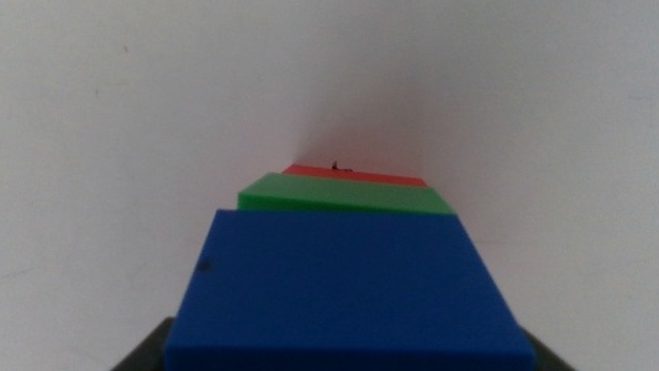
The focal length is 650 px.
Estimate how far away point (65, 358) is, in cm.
26.3
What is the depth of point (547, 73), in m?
0.233
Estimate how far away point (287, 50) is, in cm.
23.9
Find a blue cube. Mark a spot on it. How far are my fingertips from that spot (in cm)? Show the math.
Where the fingertips would meet: at (337, 366), depth: about 11.9 cm
Blue cube: at (343, 294), depth: about 11.8 cm
Ahead = object depth - fingertip depth = 11.8 - 11.9 = -0.1 cm
Right of the fingertips: about 0.1 cm
Down from the fingertips: about -1.3 cm
Straight-line distance = sqrt(ahead^2 + right^2 + down^2) = sqrt((-0.1)^2 + 0.1^2 + (-1.3)^2) = 1.3 cm
